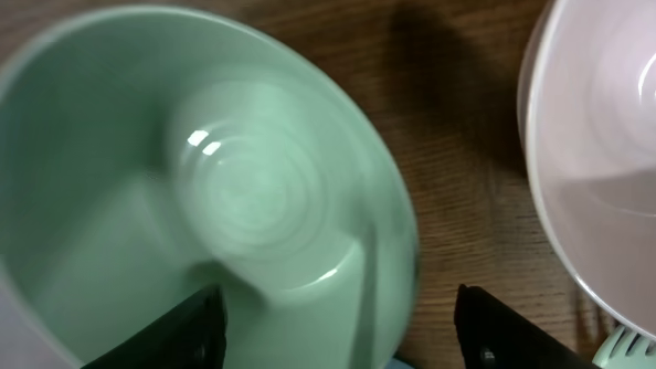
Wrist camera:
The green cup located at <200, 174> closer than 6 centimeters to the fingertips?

nope

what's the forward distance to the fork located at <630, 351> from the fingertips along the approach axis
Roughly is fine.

Looks like 0.02 meters.

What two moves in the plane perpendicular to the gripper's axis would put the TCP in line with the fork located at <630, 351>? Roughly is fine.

You'd move 0.10 meters to the right and 0.04 meters down.

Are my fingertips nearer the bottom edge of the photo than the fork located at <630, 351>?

Nope.

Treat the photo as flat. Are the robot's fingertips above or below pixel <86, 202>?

The robot's fingertips appear below pixel <86, 202> in the photo.

